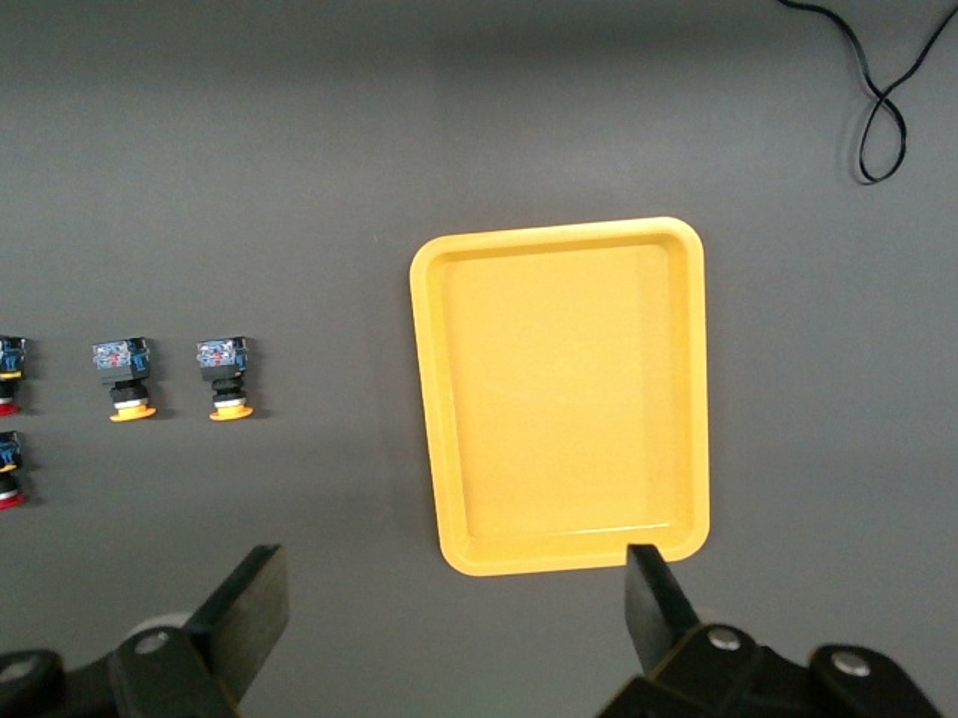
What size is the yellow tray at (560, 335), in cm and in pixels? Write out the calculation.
True size ≈ 33.3 cm
Opposite edges: (553, 228), (582, 568)
Size in pixels = √((582 − 553)² + (568 − 228)²) = 341 px
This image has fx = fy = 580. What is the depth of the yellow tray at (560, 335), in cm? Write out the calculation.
Depth = focal length × true size / size in pixels = 580 × 33.3 / 341 = 56.6 cm
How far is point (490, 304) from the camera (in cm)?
55.6
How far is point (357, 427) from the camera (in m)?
0.585
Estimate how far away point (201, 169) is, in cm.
54.4
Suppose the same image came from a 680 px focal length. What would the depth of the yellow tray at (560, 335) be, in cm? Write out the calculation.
Depth = focal length × true size / size in pixels = 680 × 33.3 / 341 = 66.4 cm
